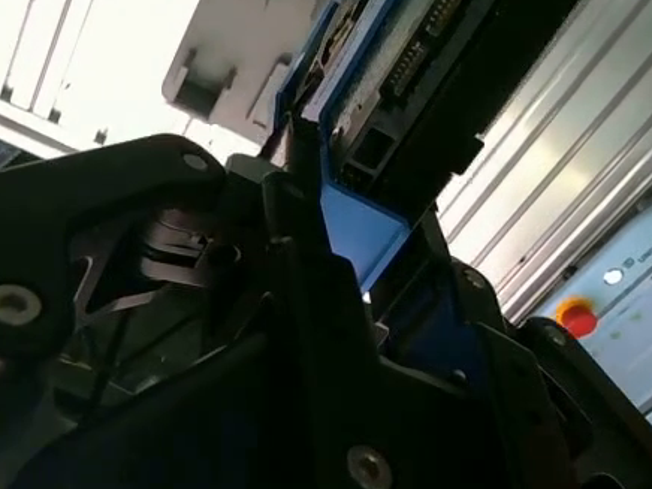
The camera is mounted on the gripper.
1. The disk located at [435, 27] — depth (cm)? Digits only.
11.6
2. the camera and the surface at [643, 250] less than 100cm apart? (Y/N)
Y
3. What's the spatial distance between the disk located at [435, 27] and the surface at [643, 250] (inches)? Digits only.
19.4
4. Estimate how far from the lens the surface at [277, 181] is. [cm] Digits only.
11.4
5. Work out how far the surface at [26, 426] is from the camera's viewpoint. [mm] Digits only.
66
